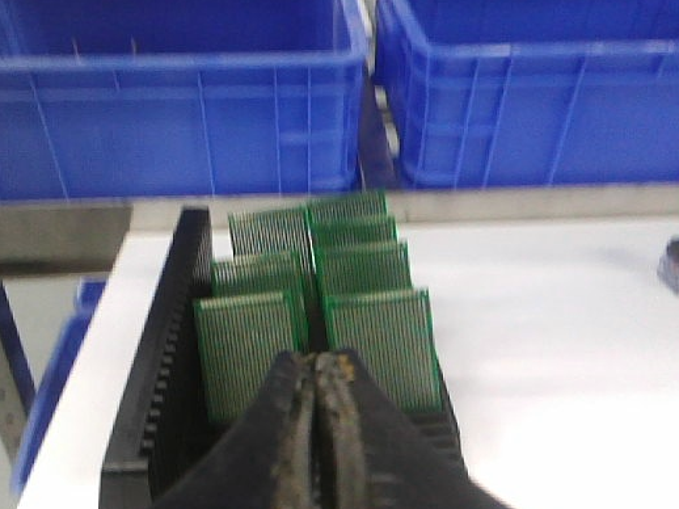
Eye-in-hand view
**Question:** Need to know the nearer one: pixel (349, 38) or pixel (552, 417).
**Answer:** Pixel (552, 417).

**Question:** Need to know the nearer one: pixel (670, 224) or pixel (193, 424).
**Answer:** Pixel (193, 424).

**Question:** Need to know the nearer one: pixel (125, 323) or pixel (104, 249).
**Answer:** Pixel (125, 323).

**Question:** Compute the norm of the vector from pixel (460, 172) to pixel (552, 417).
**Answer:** ~0.260 m.

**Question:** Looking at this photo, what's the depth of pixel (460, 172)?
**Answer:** ~0.618 m.

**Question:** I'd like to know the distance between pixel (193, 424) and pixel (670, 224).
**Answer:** ~0.503 m.

